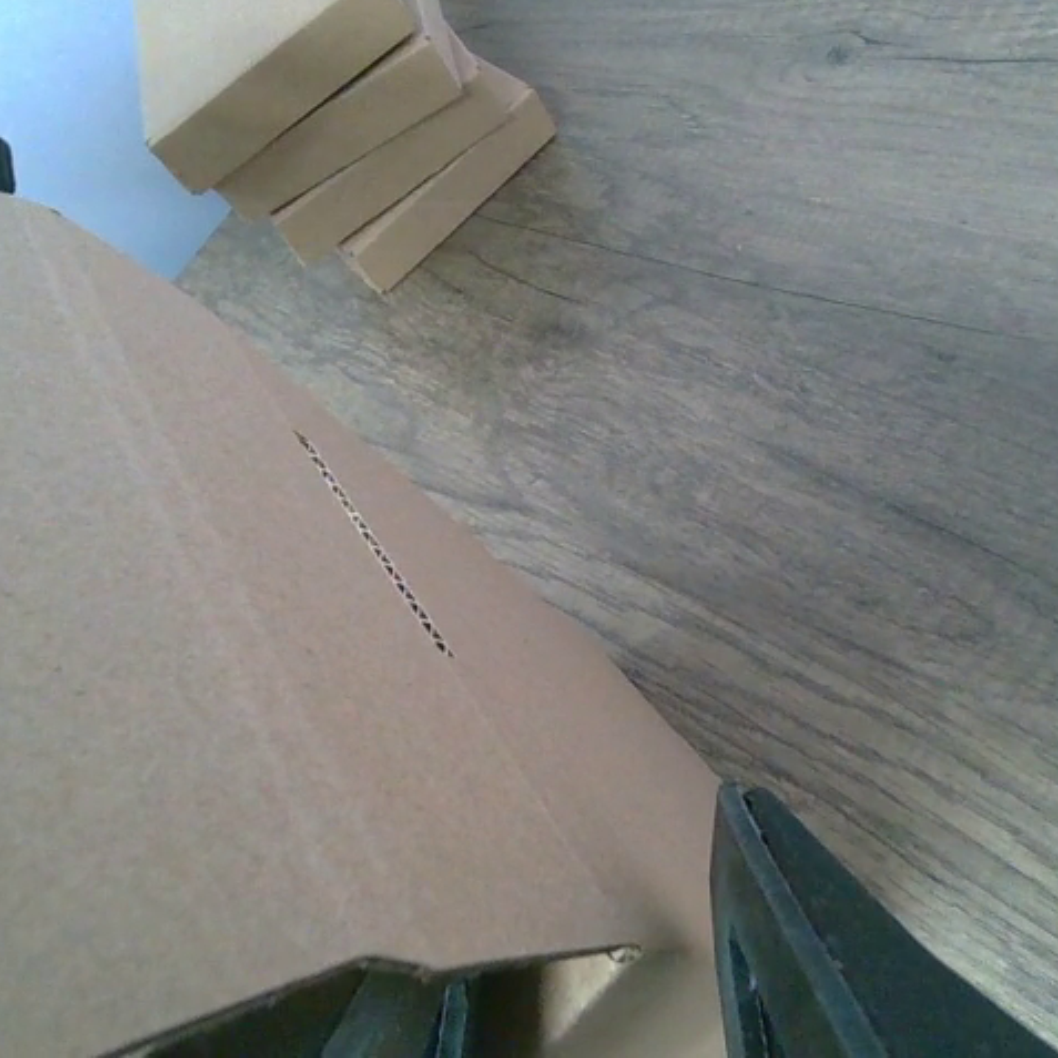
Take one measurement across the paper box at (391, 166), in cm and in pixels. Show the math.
Actual span ≈ 14.9 cm
Endpoints: (287, 243), (513, 79)
Span in pixels = √((513 − 287)² + (243 − 79)²) = 279 px
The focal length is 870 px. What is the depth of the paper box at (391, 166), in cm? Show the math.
Depth = focal length × actual span / span in pixels = 870 × 14.9 / 279 = 46.5 cm
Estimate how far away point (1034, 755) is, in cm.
25.0
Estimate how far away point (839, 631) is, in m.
0.291
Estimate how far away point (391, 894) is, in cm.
6.8
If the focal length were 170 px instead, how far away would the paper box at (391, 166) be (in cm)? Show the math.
Depth = focal length × actual span / span in pixels = 170 × 14.9 / 279 = 9.1 cm
